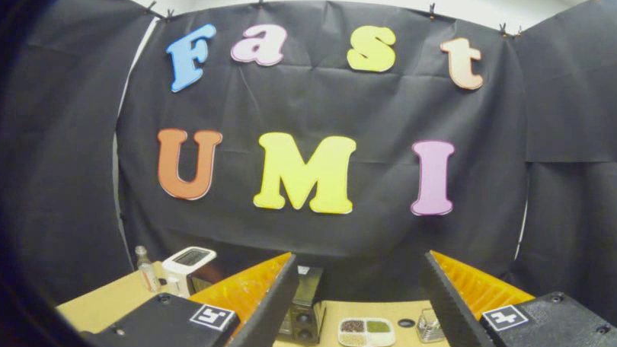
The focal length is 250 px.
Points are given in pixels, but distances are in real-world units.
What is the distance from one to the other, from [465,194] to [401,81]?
1.775 ft

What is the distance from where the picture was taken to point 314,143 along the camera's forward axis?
33.76 inches

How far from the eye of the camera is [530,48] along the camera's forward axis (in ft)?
1.806

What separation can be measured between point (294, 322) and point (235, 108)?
824 mm

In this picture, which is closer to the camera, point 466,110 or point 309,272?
point 309,272

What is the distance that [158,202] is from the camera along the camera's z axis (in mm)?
902

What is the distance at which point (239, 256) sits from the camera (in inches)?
33.64

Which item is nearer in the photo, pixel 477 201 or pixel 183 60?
pixel 477 201

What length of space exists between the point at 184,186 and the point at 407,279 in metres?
0.943

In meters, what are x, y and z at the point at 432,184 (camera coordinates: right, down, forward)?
(0.416, 0.048, 0.759)

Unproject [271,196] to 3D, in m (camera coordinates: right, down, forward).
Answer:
(-0.134, 0.095, 0.870)

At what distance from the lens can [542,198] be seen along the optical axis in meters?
0.579

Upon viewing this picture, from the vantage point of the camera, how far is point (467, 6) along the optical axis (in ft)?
2.295

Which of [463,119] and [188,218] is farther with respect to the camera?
[188,218]

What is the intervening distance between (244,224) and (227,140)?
14.05 inches

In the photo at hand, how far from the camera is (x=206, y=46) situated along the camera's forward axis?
2.942 feet

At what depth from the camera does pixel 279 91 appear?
86.8cm
